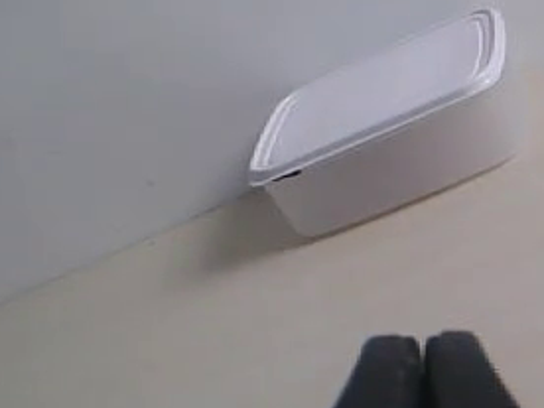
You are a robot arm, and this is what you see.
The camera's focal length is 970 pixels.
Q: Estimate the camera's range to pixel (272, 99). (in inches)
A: roughly 29.4 inches
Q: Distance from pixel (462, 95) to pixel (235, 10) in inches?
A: roughly 8.1 inches
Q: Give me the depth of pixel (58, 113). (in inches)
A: roughly 30.7 inches
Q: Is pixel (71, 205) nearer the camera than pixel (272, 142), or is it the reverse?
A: pixel (272, 142)
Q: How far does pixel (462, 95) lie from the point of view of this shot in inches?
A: roughly 22.7 inches
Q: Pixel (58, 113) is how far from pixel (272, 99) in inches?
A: roughly 6.6 inches
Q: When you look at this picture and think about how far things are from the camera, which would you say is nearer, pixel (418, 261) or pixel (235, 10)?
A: pixel (418, 261)
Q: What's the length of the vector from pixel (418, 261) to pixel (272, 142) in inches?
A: roughly 6.1 inches
